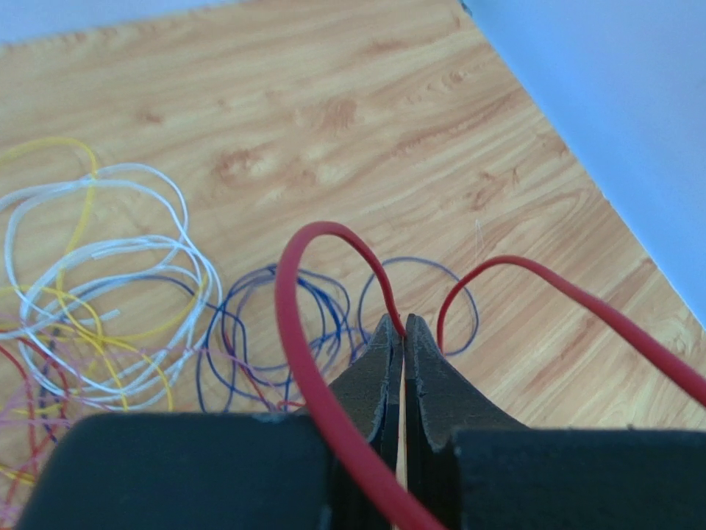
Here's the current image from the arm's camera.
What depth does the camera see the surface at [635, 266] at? ~512 millimeters
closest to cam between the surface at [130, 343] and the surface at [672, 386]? the surface at [130, 343]
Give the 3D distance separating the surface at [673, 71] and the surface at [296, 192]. ~416 millimeters
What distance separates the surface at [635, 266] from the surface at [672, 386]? ~136 millimeters
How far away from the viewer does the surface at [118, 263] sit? ~340 millimeters
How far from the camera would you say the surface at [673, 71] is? ~469 millimeters
